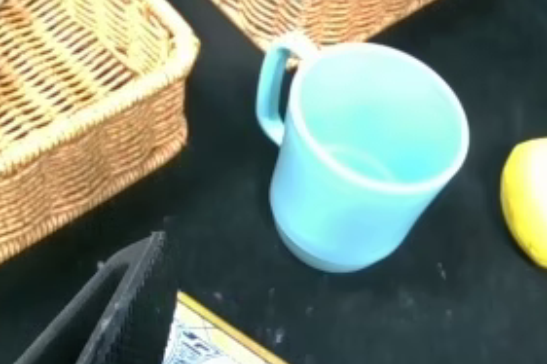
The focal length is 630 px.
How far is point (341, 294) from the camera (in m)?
0.330
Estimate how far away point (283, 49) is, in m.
0.287
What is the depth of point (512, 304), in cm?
35.4
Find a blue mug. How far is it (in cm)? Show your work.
Location: (370, 135)
Endpoints: (343, 271), (372, 45)
Apparent size = sqrt((372 - 343)^2 + (271 - 45)^2) = 228 px
Actual size: about 10.9 cm
Distance = focal length * actual size / apparent size = 630 * 10.9 / 228 = 30.1 cm
